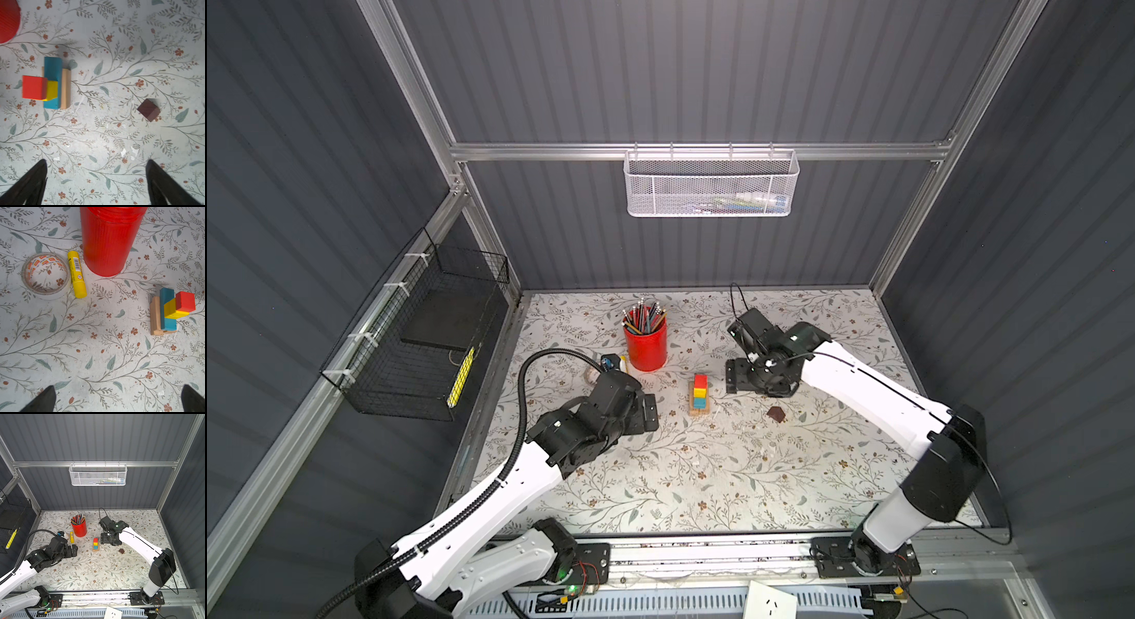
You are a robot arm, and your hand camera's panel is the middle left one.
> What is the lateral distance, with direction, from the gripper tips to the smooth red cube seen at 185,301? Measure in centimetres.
12.3 cm right.
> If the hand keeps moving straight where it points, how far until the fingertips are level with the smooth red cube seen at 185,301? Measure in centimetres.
About 15.4 cm.
